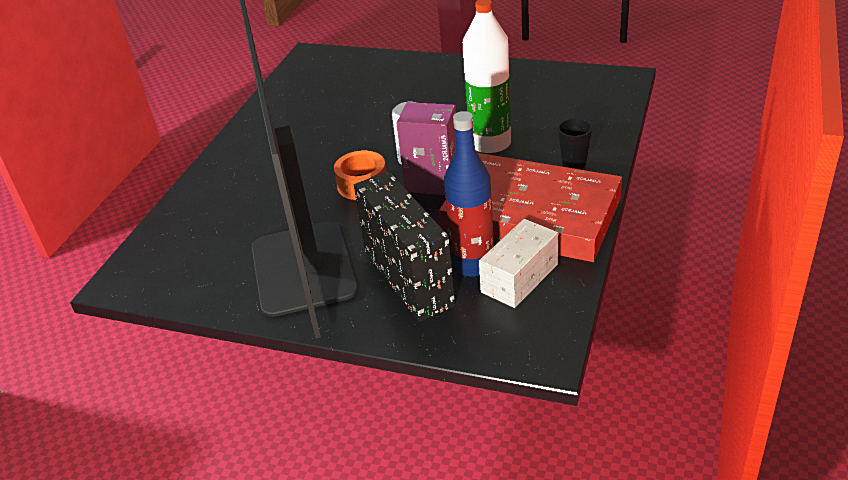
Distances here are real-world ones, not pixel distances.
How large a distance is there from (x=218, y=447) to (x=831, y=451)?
1374 mm

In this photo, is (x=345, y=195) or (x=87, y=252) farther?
(x=87, y=252)

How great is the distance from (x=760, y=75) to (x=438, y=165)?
1.91 meters

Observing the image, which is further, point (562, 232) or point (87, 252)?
point (87, 252)

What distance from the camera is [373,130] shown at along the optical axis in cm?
192.3

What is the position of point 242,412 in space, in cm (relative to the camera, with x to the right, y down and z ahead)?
(-44.1, 41.9, 213.6)

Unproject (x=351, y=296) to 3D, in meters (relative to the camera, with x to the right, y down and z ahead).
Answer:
(-0.125, 0.097, 1.509)

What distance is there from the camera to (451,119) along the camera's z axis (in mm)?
1644

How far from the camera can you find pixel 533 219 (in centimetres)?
155.3

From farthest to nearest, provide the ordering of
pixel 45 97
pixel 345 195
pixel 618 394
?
pixel 45 97, pixel 618 394, pixel 345 195

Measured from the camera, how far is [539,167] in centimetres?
167.3

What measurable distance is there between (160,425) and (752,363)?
1.40m

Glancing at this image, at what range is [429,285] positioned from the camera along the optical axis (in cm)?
141.7

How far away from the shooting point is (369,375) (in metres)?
2.19

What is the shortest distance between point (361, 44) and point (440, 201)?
2035 millimetres

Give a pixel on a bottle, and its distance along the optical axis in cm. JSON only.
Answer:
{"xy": [468, 201], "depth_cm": 142.4}

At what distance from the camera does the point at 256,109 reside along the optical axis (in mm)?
2038

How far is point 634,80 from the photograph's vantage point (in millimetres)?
1987
